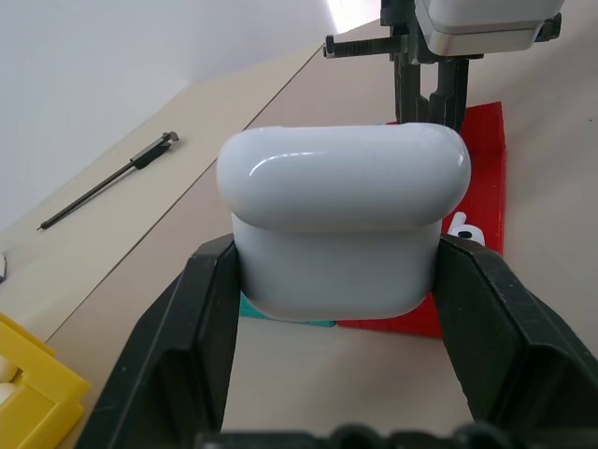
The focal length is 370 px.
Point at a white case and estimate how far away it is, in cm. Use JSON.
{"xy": [340, 214], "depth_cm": 7.5}
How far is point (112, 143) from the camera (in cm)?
72.0
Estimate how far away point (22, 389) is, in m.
0.173
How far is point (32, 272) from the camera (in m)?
0.394
